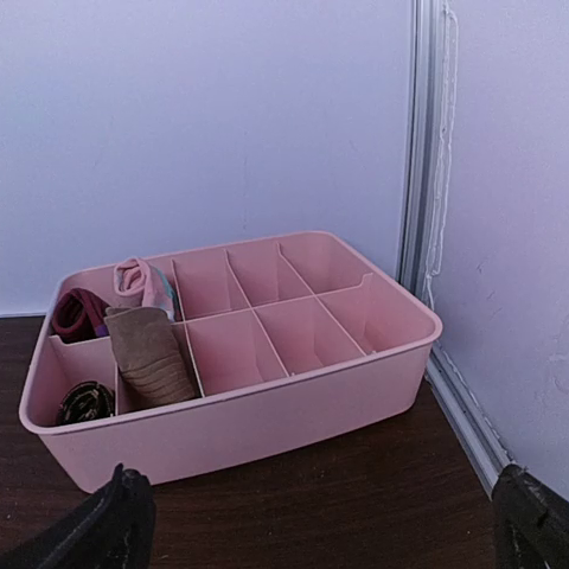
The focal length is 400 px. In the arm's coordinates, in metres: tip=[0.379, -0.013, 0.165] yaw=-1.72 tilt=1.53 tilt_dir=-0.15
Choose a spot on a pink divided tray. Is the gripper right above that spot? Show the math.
Pink divided tray: at (287, 404)
Going straight down, the gripper lands: below the image
Error right in the image ≈ -0.022 m
Error up in the image ≈ 0.131 m
Image right, in the arm's axes = (cos(yaw), sin(yaw)) = (cos(-1.72), sin(-1.72)) = (-0.149, -0.989)
Image up, in the arm's axes = (-sin(yaw), cos(yaw)) = (0.989, -0.149)
Move = error right × image right + error up × image up = -0.022 × (-0.149, -0.989) + 0.131 × (0.989, -0.149) = (0.133, 0.002) m
New position = tip + move = (0.379, -0.013) + (0.133, 0.002) = (0.512, -0.011) m
Length of the move = √(0.133² + 0.002²) = 0.133 m
Lined up (within 0.02 m)? 0.133 ≥ 0.02, so no
